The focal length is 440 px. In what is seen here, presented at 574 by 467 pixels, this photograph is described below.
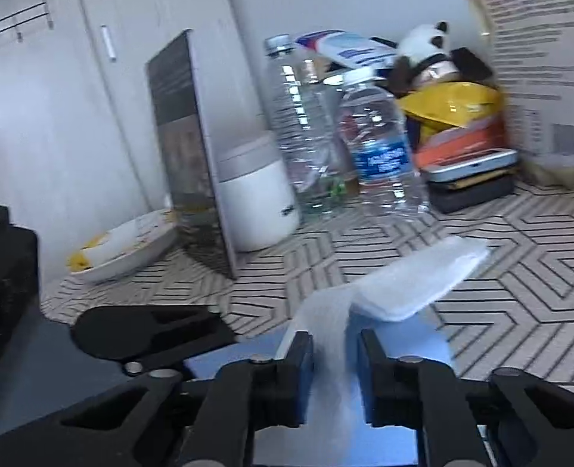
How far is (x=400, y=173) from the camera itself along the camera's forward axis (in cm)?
41.4

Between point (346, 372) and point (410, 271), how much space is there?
0.06 m

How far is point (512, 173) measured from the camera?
1.375 feet

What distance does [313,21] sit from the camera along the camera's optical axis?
32.13 inches

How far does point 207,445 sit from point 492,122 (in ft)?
1.58

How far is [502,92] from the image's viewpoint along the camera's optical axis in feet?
1.36

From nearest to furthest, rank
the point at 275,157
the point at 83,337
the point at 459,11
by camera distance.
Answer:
the point at 83,337, the point at 275,157, the point at 459,11

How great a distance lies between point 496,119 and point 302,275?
10.94 inches

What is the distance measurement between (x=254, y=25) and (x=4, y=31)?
2.017 feet

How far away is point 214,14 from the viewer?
1043mm

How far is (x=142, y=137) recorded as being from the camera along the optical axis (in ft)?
3.38

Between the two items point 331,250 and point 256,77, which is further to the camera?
point 256,77

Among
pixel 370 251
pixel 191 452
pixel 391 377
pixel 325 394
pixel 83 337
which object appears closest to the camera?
pixel 191 452

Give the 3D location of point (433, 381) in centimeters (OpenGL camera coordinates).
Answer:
(3.0, -3.0, -8.5)

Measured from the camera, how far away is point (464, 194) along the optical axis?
1.339ft

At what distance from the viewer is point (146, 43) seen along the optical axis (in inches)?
38.96

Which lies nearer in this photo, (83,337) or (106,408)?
(106,408)

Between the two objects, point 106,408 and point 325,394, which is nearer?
point 106,408

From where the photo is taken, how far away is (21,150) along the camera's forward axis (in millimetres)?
894

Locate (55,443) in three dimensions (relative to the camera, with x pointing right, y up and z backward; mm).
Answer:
(-39, -33, -59)

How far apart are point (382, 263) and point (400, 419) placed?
28.9cm

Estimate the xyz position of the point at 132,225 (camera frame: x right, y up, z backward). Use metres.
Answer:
(-0.259, 0.014, -0.717)

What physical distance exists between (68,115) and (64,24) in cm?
22.3
